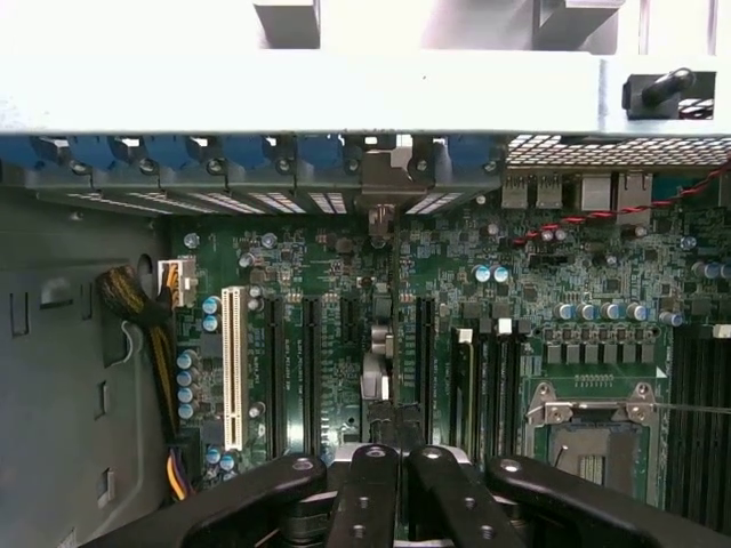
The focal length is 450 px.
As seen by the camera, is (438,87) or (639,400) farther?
(639,400)

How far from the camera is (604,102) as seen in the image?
3.67 inches

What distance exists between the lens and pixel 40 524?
15.2cm

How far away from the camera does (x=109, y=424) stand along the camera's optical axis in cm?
19.4

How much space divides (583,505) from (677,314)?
0.680 feet

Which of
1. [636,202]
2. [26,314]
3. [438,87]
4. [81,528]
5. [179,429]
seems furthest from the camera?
[179,429]

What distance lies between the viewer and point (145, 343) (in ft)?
0.733

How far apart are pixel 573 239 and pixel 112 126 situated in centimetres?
22.5

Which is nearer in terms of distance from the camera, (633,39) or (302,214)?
(302,214)

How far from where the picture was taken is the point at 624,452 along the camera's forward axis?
0.819 ft

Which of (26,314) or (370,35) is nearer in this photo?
(26,314)

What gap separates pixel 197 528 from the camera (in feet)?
0.256

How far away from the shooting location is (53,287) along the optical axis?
0.158m

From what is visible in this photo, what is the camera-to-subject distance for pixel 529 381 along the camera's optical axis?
24.8cm

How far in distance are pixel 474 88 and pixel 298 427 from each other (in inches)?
8.06

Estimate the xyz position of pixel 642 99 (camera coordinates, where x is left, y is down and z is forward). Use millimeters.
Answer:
(-58, -38, 93)

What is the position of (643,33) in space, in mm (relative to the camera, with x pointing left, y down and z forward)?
(-162, -143, 258)

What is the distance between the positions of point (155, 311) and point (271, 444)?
10.4 centimetres

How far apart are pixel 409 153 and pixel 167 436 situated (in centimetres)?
20.6

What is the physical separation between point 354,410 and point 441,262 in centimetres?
9.4

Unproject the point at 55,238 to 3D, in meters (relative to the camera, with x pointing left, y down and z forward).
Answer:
(0.110, -0.015, 0.158)

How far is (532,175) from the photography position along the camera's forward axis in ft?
0.728

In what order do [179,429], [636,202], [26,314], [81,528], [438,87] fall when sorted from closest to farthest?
[438,87] < [26,314] < [81,528] < [636,202] < [179,429]
